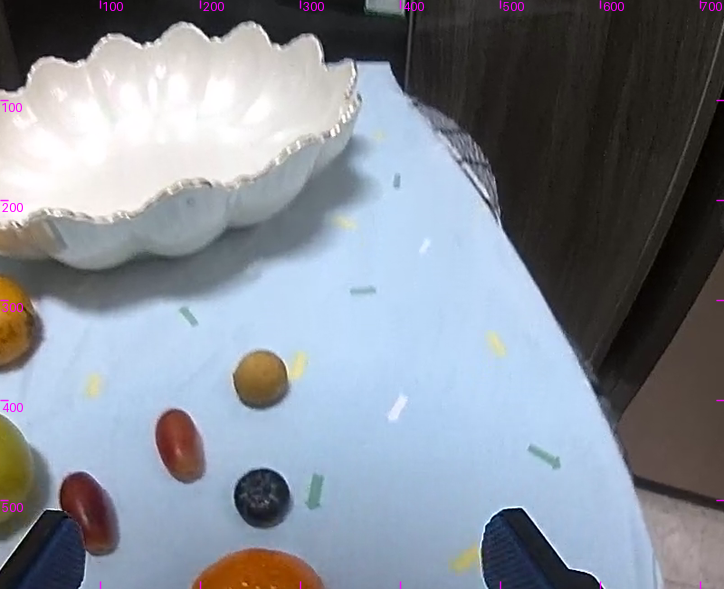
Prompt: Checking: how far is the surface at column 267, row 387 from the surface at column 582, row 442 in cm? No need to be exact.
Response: That's roughly 14 centimeters.

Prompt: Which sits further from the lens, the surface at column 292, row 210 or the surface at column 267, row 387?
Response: I'd go with the surface at column 292, row 210.

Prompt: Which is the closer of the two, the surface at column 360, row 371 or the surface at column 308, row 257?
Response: The surface at column 360, row 371 sits closer.

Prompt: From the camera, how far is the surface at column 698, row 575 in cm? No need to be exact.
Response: 64 centimeters from the camera.

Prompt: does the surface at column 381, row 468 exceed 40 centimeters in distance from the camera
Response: no

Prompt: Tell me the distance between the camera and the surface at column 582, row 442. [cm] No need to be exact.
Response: Around 23 centimeters.

